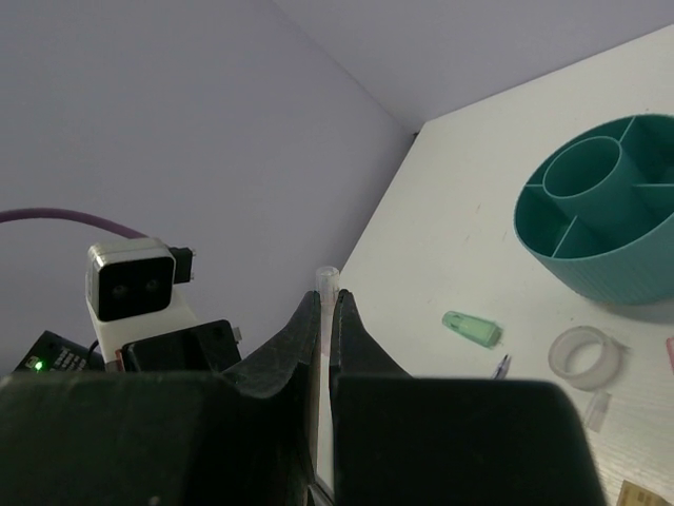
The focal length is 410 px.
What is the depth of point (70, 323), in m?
0.655
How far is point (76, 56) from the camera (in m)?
0.662
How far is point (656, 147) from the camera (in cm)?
34.8
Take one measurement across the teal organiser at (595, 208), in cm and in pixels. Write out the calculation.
Real size ≈ 15.9 cm
Opposite edges: (594, 128), (594, 299)
Apparent size = 299 − 128 = 171 px
